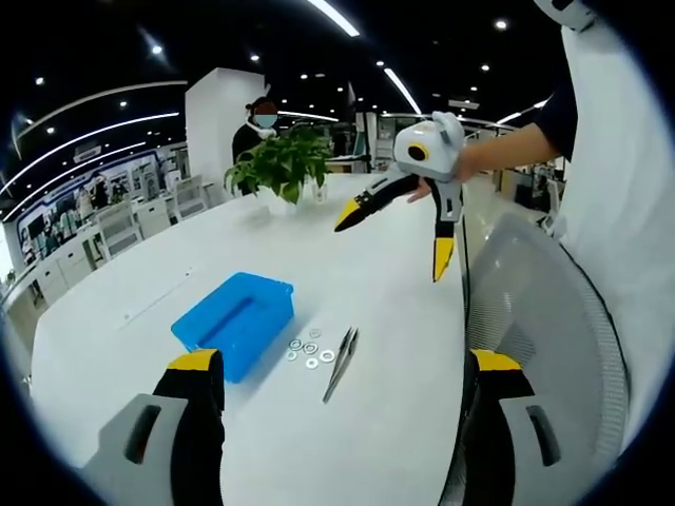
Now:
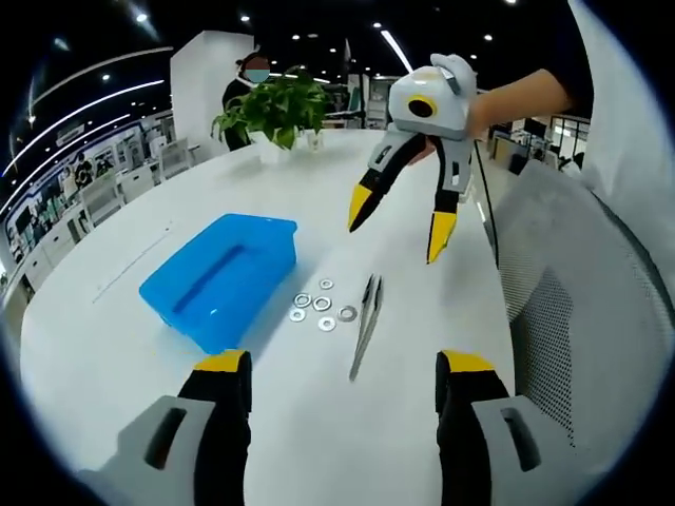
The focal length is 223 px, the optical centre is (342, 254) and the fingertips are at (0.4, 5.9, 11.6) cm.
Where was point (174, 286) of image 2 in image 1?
[199, 326]
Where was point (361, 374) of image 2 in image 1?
[331, 401]
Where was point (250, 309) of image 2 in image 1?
[257, 349]
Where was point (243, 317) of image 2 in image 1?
[251, 354]
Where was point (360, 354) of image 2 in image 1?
[332, 388]
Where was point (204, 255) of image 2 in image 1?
[222, 304]
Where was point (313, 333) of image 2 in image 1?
[301, 370]
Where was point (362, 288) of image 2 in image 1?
[341, 338]
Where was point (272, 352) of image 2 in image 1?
[271, 381]
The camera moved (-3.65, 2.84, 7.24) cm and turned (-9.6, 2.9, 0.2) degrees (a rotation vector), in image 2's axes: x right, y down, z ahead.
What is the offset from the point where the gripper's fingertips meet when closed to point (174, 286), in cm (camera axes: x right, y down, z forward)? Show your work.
Match in image 1: (199, 326)
Lens distortion: large, but it mostly cancels out here
Corrected for the turn = (199, 326) rotated by (9.6, -2.9, -0.2) degrees = (189, 289)
Disparity in x = 189 - 174 = 15 px
Pixels from centre = 189 - 342 = -153 px
Depth = (focal length * move right - pixels from centre * move ahead) / disparity = (223 * (-3.65) - (-153) * 7.24) / 15 = (-813.95 - (-1107.72)) / 15 = 293.77 / 15 = 19.6 cm
Right of the camera ≈ -18.7 cm
Down from the camera ≈ 3.6 cm
From the fingertips = (right, down, depth) - fingertips = (-18.7, 3.6, 19.6) - (0.4, 5.9, 11.6) = (-19.1, -2.3, 8.0) cm
Between the fingers? no
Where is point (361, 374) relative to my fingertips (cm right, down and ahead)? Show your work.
Match in image 1: (331, 401)
Lens distortion: too large to triangulate
Depth ≈ 15.8 cm
Right of the camera ≈ 1.5 cm
Down from the camera ≈ 9.5 cm
From the fingertips = (right, down, depth) - fingertips = (1.5, 9.5, 15.8) - (0.4, 5.9, 11.6) = (1.1, 3.6, 4.2) cm
Between the fingers? no
